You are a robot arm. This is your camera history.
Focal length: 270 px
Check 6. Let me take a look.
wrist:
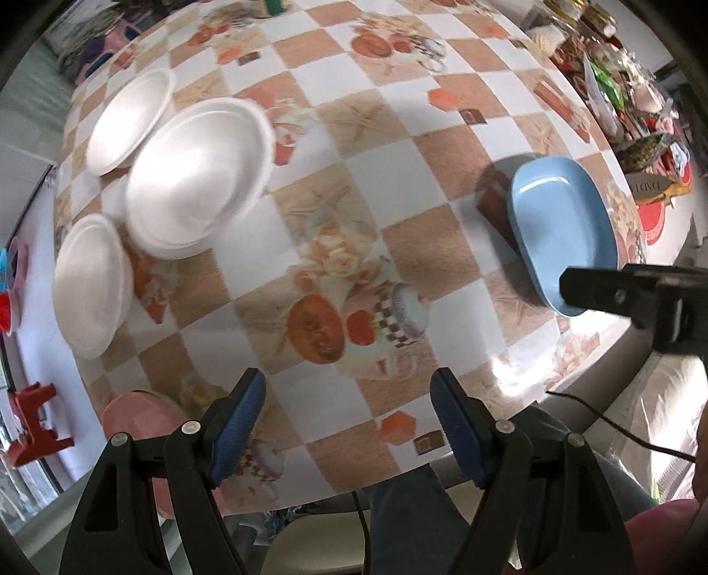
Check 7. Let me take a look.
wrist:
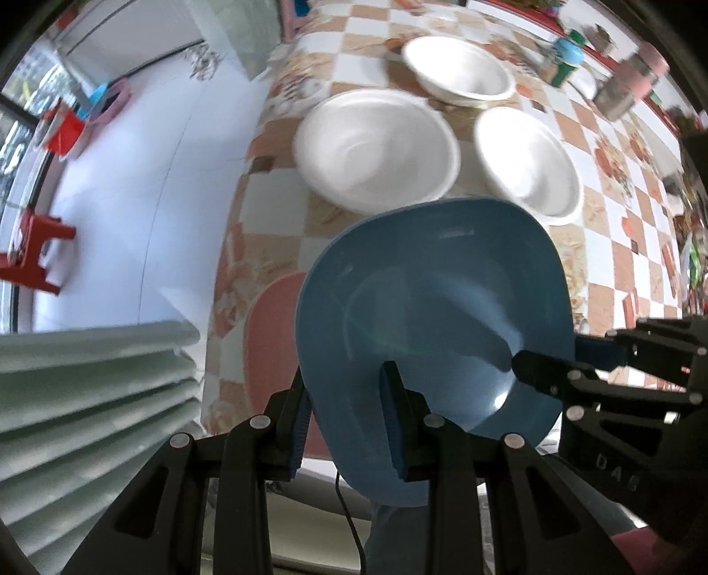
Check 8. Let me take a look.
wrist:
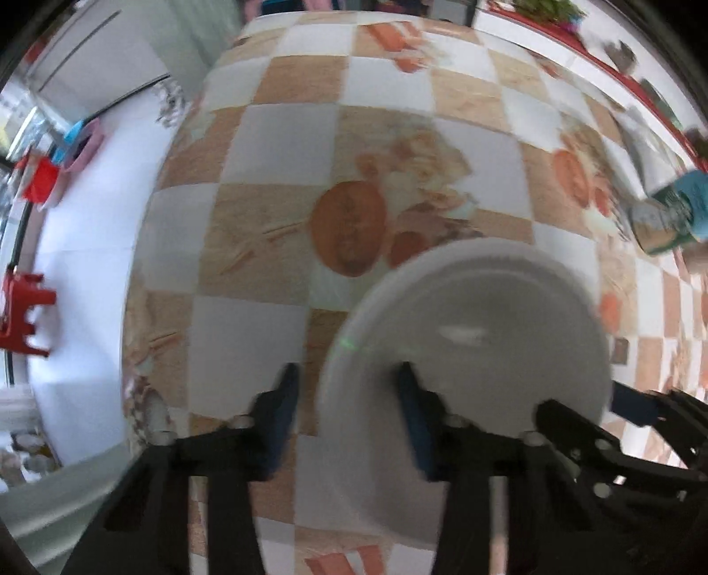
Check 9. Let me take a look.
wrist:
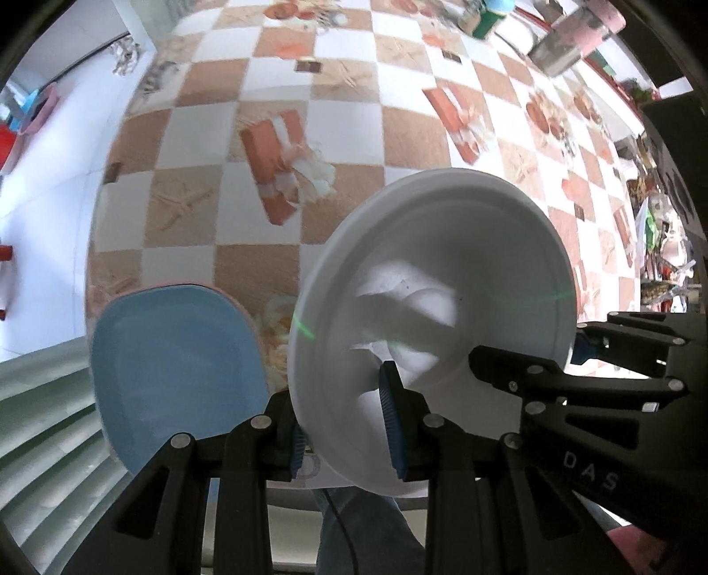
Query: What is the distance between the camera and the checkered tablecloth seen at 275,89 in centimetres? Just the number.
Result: 20.5
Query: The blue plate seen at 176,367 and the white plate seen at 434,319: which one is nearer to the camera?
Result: white plate
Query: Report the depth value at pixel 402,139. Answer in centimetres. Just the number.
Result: 22.2
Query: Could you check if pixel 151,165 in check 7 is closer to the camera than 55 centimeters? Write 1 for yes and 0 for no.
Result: 0
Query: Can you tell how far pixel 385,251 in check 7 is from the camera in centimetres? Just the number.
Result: 11.4
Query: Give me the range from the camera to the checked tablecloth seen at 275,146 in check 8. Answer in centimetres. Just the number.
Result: 14.9
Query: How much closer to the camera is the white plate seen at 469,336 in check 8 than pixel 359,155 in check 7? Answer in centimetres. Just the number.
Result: 10.5
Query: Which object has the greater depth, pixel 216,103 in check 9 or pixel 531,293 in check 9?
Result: pixel 216,103 in check 9
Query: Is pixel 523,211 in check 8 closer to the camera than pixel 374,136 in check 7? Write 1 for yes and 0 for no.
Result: 1
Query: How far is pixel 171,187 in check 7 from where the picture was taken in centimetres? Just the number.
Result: 87.6
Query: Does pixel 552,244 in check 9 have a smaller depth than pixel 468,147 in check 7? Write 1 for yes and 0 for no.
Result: 1
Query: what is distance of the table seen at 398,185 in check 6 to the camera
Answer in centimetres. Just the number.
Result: 21.8
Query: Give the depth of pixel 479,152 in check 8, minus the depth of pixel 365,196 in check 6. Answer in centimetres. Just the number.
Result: -7.9
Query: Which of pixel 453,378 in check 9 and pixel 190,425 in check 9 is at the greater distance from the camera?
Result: pixel 190,425 in check 9
